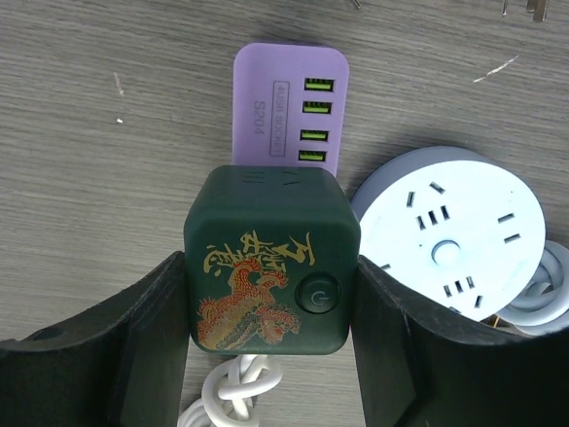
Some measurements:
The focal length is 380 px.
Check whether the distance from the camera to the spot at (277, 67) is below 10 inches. yep
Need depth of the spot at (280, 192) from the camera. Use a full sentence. Judging by eye, the spot at (280, 192) is 5.2 inches from the camera.
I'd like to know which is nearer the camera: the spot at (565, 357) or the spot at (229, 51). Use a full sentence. The spot at (565, 357) and the spot at (229, 51) differ in depth, and the closer of them is the spot at (565, 357).
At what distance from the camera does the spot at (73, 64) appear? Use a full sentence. The camera sees the spot at (73, 64) at a depth of 7.0 inches.
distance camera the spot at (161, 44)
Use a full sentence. From the lens, the spot at (161, 44) is about 6.9 inches away.
